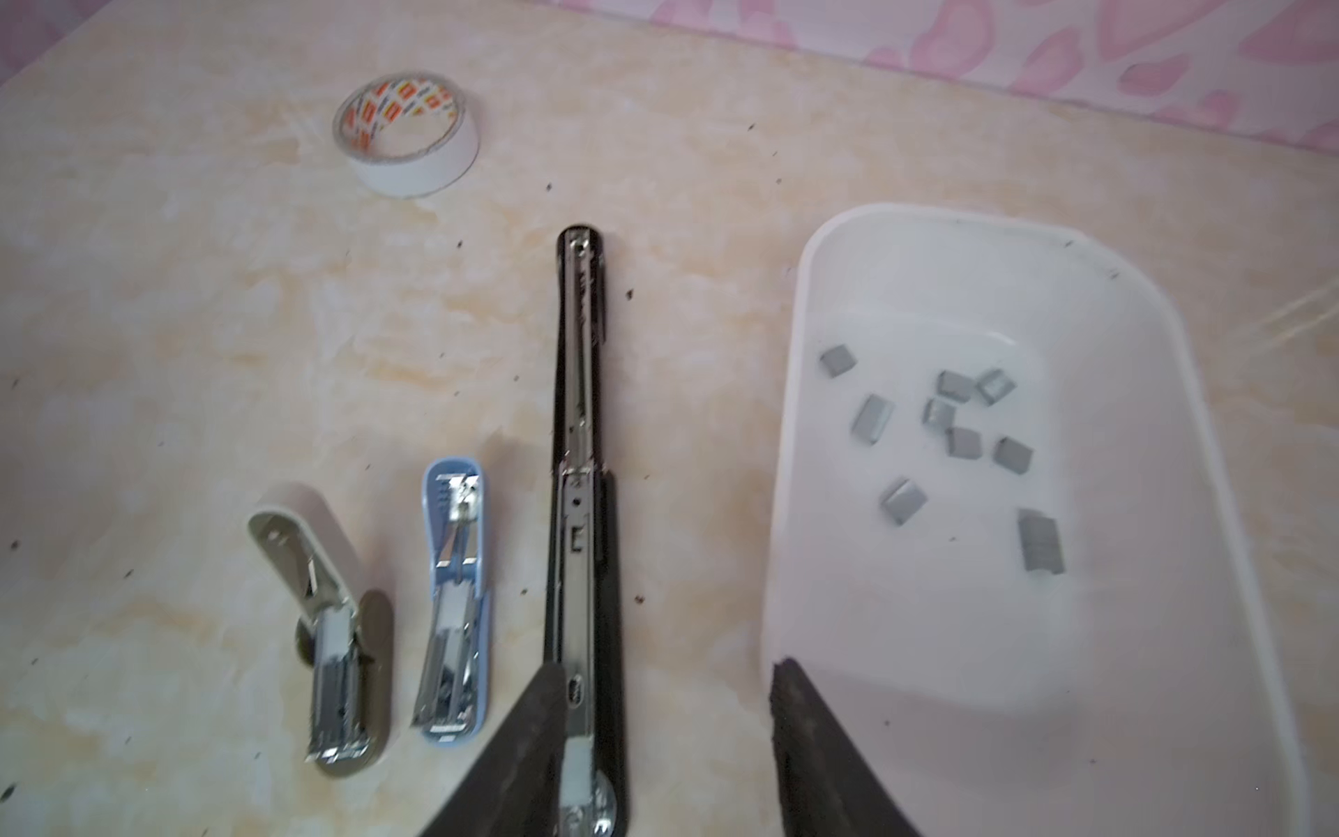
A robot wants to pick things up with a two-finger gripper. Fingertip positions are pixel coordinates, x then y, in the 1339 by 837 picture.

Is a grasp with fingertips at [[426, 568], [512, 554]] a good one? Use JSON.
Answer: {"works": true}

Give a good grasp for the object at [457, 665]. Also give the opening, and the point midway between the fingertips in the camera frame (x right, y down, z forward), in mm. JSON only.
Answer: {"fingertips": [[416, 602], [515, 597]], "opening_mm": 45, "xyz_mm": [-92, 78, 216]}

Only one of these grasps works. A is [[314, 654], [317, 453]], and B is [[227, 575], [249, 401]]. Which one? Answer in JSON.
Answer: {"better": "A", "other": "misses"}

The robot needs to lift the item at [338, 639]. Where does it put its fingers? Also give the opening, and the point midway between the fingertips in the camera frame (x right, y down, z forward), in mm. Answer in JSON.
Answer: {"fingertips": [[283, 646], [399, 623]], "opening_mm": 48, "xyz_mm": [-139, 87, 201]}

